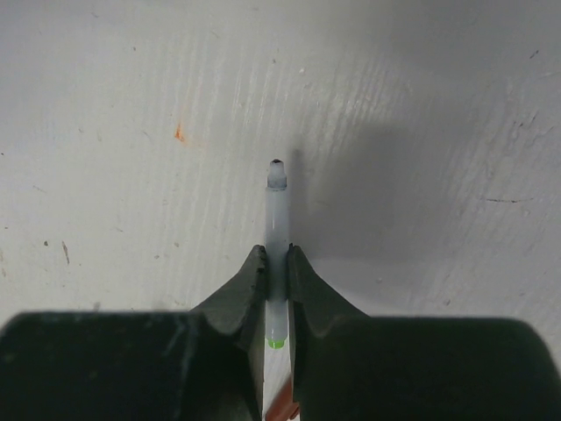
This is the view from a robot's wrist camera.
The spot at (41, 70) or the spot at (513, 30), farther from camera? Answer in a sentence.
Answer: The spot at (41, 70) is farther.
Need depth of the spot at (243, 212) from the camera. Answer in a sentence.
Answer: It's 6.1 inches away.
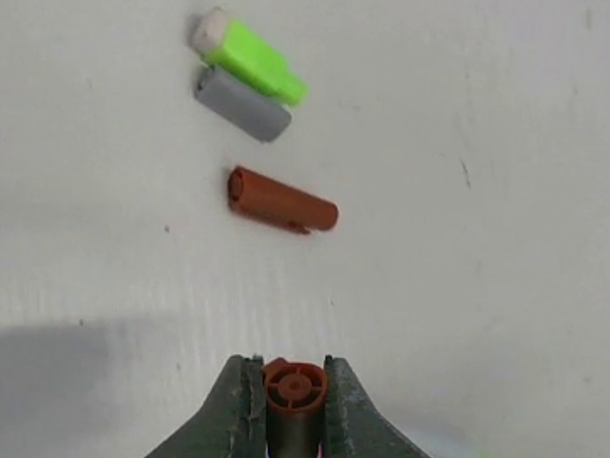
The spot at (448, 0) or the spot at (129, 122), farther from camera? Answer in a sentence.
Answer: The spot at (448, 0) is farther.
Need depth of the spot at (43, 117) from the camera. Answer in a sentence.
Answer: It's 7.2 inches away.
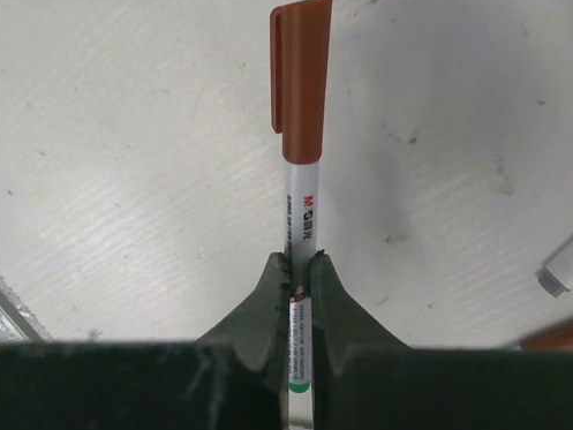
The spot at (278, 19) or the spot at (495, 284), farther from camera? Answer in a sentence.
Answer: The spot at (495, 284) is farther.
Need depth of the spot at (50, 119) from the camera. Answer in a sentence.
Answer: It's 8.0 inches away.
